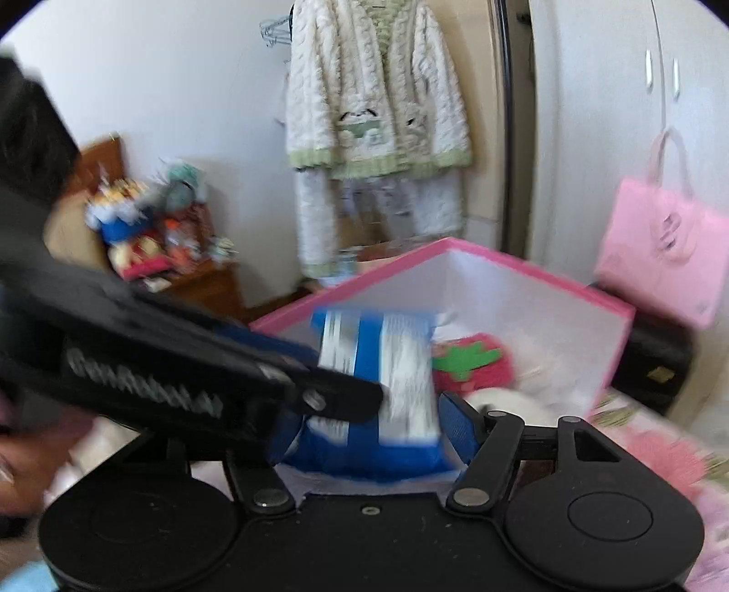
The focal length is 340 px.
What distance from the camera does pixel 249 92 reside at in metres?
1.07

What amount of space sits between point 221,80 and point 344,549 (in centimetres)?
146.8

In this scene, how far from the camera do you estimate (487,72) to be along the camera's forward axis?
0.81 m

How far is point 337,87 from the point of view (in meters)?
0.71

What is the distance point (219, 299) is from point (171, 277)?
184mm

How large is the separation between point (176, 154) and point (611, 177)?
1436 millimetres

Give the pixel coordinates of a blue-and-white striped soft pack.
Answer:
(392, 387)

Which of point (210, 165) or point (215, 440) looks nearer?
point (215, 440)

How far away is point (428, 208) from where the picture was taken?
3.700 feet

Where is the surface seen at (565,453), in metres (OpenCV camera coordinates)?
(0.045, 0.031, 0.065)

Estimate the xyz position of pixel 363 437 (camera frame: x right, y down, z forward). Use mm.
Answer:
(-3, 48, 133)

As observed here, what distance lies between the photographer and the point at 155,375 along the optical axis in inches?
2.40

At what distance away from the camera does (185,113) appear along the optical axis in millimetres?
973

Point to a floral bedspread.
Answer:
(661,451)

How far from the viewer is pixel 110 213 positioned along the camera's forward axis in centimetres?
80.1

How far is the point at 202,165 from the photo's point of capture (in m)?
1.12

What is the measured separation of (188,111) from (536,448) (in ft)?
4.70

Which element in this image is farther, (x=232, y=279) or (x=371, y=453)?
(x=232, y=279)
